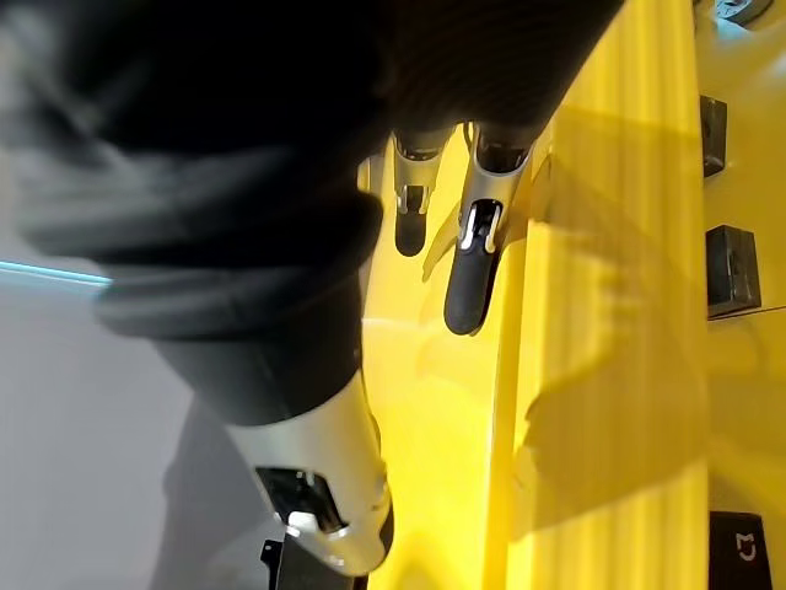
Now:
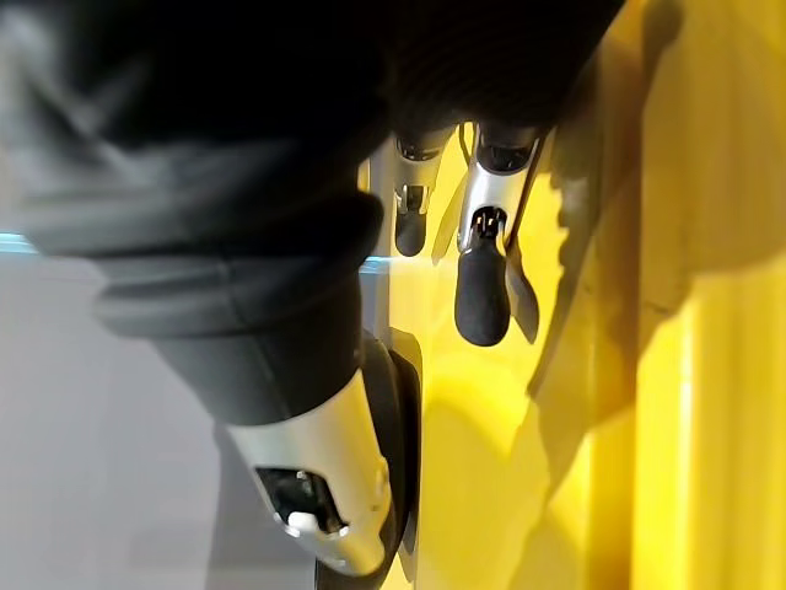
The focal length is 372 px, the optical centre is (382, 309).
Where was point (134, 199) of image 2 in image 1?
on the gripper
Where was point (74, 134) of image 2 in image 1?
on the gripper
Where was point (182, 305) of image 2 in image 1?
on the gripper
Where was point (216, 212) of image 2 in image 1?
on the gripper
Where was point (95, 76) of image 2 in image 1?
on the gripper
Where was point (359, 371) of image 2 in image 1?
on the gripper
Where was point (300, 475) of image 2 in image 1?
on the gripper
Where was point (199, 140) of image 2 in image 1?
on the gripper
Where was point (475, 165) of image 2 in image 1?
on the gripper
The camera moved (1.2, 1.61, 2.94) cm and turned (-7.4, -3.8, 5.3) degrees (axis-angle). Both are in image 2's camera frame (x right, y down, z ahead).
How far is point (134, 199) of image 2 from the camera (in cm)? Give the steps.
Match in image 1: it moves with the camera, so can't triangulate
Depth by eye ~ 5.7 cm
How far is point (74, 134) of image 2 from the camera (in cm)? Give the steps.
Match in image 1: it moves with the camera, so can't triangulate
Depth by eye ~ 5.2 cm
